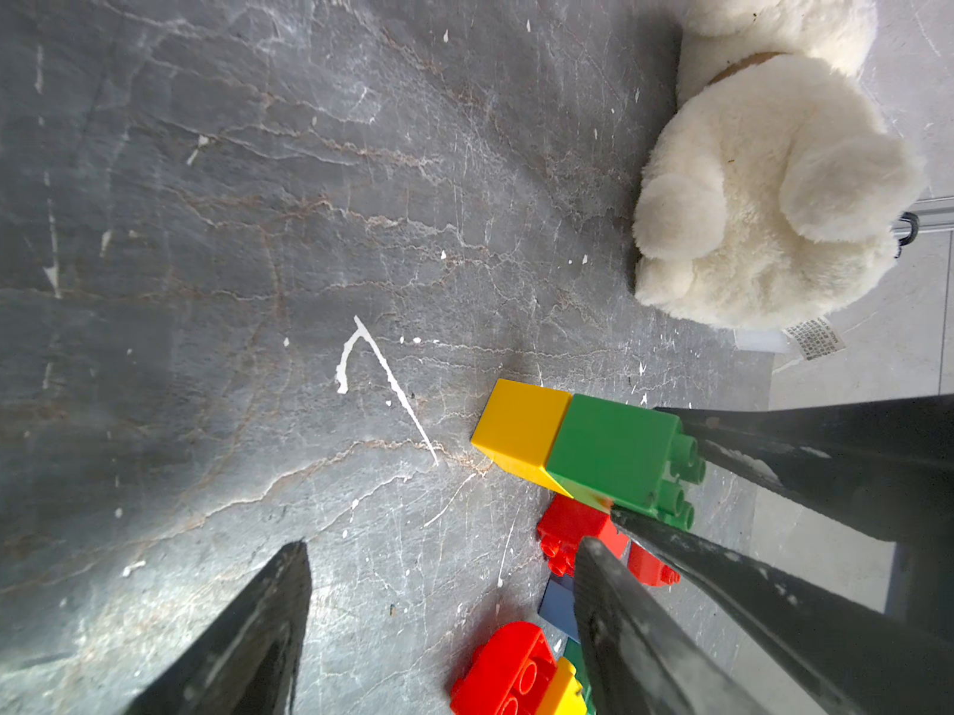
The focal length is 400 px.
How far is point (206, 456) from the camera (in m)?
0.112
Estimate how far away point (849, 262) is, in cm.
21.5
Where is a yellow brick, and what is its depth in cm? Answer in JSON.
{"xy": [520, 423], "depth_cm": 17.3}
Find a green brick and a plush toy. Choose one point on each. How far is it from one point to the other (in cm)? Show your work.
Green brick: at (623, 453), depth ~ 14.2 cm
Plush toy: at (782, 180), depth ~ 22.6 cm
Difference in the image plane ~ 17.8 cm
Depth difference = 22.6 - 14.2 = 8.4 cm
Total distance = sqrt(difference in the image plane**2 + depth difference**2) = sqrt(17.8**2 + 8.4**2) = 19.7 cm
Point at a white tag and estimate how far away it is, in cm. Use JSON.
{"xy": [818, 341], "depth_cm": 27.2}
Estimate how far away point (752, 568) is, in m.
0.110
